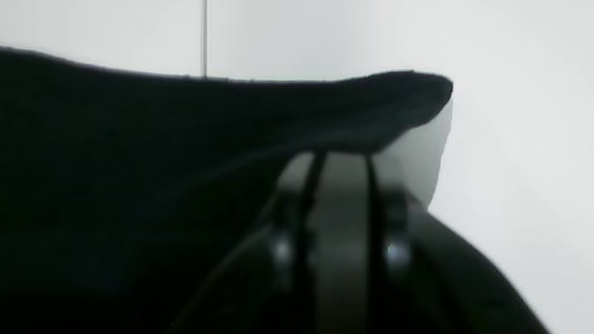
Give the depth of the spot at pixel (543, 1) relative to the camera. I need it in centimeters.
Around 23.9 centimeters.

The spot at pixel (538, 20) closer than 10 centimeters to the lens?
No

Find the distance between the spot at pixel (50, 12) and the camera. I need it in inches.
10.0 inches, roughly.

